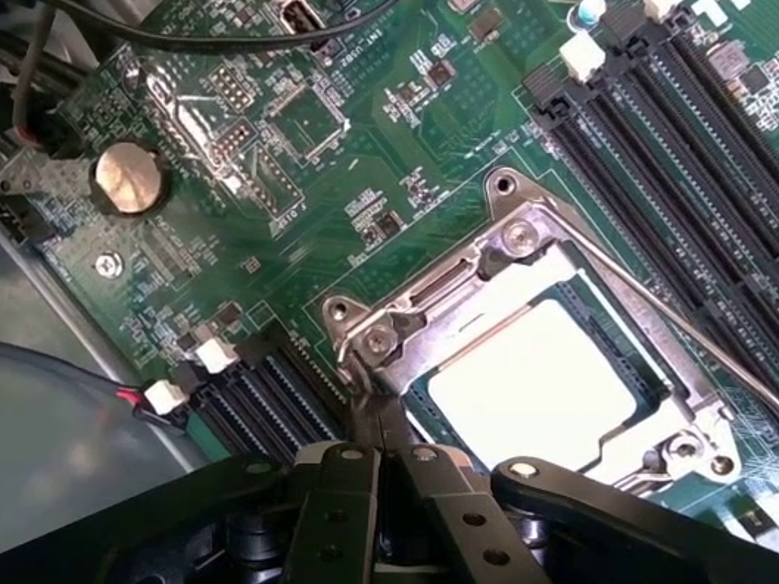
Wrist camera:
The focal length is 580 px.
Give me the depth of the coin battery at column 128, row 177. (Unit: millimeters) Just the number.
162

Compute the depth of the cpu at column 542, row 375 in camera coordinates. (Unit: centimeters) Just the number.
14.9

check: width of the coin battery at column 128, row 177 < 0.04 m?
Yes

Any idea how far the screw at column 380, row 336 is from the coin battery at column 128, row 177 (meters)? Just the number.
0.083

